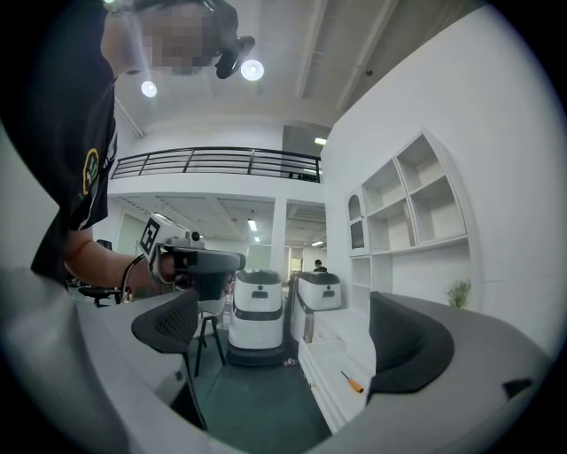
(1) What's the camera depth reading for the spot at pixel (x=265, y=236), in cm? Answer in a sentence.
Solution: The spot at pixel (x=265, y=236) sits 577 centimeters from the camera.
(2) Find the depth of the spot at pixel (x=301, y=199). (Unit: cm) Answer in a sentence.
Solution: The range from the camera to the spot at pixel (x=301, y=199) is 248 centimeters.
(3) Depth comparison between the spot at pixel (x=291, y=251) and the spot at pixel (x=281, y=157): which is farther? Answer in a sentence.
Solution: As for the spot at pixel (x=291, y=251) and the spot at pixel (x=281, y=157), the farther away is the spot at pixel (x=291, y=251).
